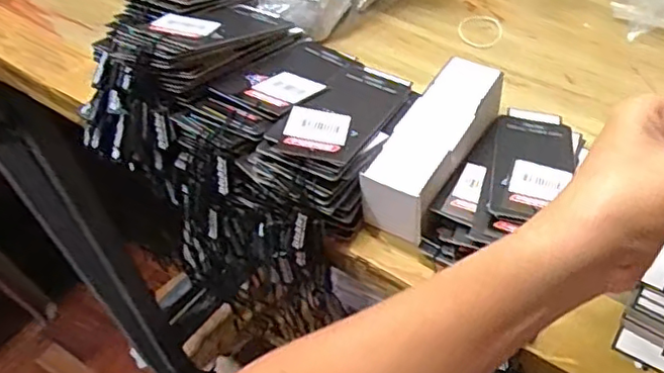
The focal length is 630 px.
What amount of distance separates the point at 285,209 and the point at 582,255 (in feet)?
0.56

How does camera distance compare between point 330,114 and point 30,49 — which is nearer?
point 330,114

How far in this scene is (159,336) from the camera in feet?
3.16

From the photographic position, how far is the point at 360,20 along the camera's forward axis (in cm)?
51.9

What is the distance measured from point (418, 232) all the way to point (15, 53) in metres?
0.36

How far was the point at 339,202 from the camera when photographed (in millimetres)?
352

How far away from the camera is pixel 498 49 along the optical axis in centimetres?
48.3

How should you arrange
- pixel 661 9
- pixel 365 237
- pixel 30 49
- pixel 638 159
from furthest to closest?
pixel 30 49, pixel 661 9, pixel 365 237, pixel 638 159

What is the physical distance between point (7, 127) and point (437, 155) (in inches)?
18.00

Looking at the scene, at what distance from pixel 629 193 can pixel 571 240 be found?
0.03m

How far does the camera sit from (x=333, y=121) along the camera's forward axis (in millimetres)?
375

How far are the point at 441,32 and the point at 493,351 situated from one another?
0.31 meters

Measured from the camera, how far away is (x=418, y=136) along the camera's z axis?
1.191 ft

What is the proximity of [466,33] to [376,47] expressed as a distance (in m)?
0.08

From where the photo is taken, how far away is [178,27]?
0.41 metres

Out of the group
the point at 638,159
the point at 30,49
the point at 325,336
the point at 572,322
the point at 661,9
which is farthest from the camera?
the point at 30,49

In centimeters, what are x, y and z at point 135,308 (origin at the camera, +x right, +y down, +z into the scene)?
(-25.5, 16.2, 91.5)

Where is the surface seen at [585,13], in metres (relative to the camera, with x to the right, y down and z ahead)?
(0.219, -0.148, 0.503)

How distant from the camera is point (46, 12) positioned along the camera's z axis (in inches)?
22.50

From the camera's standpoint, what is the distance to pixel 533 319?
0.25 meters

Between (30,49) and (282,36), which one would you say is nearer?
(282,36)

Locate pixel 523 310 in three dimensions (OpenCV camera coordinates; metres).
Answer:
(0.078, 0.050, 0.248)
